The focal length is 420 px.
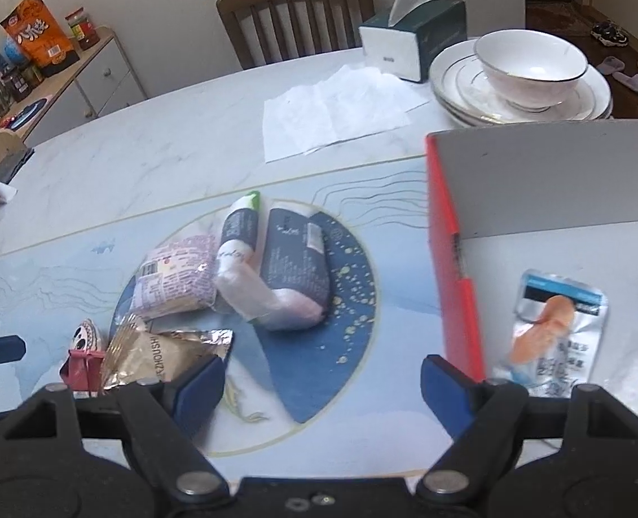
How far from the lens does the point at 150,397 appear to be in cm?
8.7

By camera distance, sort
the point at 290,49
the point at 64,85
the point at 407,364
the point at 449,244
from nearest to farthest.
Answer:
1. the point at 449,244
2. the point at 407,364
3. the point at 64,85
4. the point at 290,49

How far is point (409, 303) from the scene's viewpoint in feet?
1.015

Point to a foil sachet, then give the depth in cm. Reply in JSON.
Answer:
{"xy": [559, 324], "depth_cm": 25.0}

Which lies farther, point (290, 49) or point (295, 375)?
point (290, 49)

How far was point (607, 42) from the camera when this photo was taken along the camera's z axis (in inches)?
71.90

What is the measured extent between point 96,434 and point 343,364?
227 millimetres

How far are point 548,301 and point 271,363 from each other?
0.671 ft

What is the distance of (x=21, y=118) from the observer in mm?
792

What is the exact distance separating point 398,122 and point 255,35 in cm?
92.6

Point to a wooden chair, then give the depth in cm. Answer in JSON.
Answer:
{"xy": [294, 9], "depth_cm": 108.6}

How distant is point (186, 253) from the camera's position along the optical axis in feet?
1.093

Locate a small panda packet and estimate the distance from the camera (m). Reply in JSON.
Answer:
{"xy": [83, 353], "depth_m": 0.283}

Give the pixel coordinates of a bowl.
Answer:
(531,71)

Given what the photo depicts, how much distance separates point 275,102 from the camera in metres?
0.535

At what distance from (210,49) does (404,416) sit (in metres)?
1.272

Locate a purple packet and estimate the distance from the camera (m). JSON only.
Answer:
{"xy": [176, 282], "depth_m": 0.319}

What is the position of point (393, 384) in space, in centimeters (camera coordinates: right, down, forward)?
(5.0, 8.5, 27.3)

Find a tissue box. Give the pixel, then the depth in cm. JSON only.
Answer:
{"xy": [416, 31], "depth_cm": 44.0}

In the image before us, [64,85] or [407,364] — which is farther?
[64,85]

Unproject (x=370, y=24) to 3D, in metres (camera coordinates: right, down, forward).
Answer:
(0.066, -0.301, 0.476)

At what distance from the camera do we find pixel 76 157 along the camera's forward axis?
609mm

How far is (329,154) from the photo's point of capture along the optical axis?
1.446 ft
